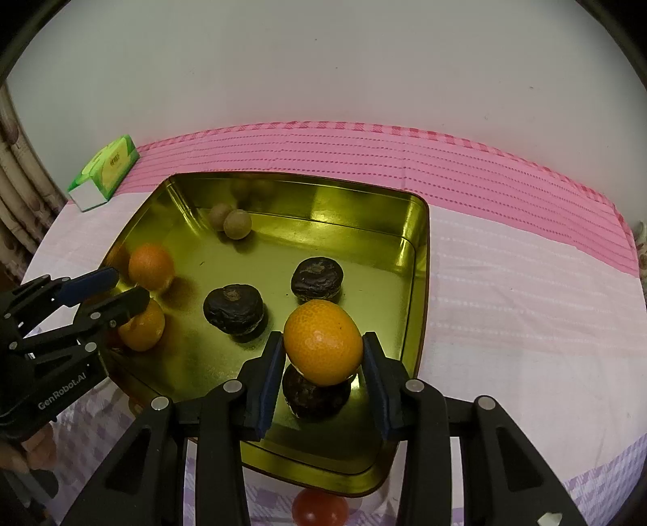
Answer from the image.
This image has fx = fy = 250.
Which has the larger distance to the camera, the dark wrinkled fruit at 316,399 or the point at 324,227? -> the point at 324,227
In terms of depth, which comes first from the camera: the point at 317,70 or the point at 296,290? -> the point at 296,290
Depth to the point at 272,107, please. (Unit: inches) No need to be exact. -> 12 in
Work out how much farther the point at 180,132 lies from the camera than the point at 237,329 does. (Unit: inches) No need to be exact. -> 8 in
How far does the point at 236,331 lie from the point of view of this shot? (Unit: inches) No need to be exact. -> 6 in
How far would I have to move to get from the dark wrinkled fruit at 316,399 to the point at 296,290 in a straight line? (Unit: inches) No need to be exact. -> 3 in
